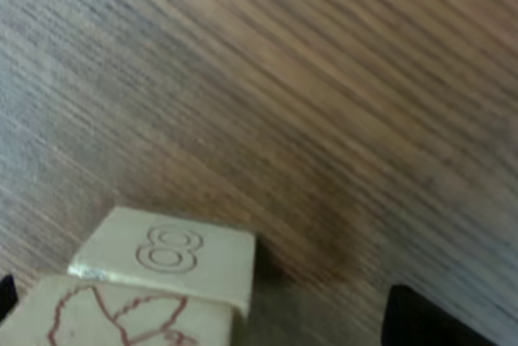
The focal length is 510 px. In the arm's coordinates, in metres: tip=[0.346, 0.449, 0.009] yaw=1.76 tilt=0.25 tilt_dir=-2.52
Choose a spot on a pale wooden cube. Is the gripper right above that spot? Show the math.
Pale wooden cube: at (147, 249)
Where the gripper would land: (208, 263)
Error right in the image ≈ -0.010 m
Error up in the image ≈ 0.011 m
Image right, in the arm's axes = (cos(yaw), sin(yaw)) = (cos(1.76), sin(1.76)) = (-0.188, 0.982)
Image up, in the arm's axes = (-sin(yaw), cos(yaw)) = (-0.982, -0.188)
Move = error right · image right + error up · image up = -0.010 · (-0.188, 0.982) + 0.011 · (-0.982, -0.188) = (-0.009, -0.012) m
New position = tip + move = (0.346, 0.449) + (-0.009, -0.012) = (0.337, 0.437) m
Distance to move = √((-0.009)² + (-0.012)²) = 0.015 m
Lined up (within 0.02 m)? 0.015 < 0.02, so yes
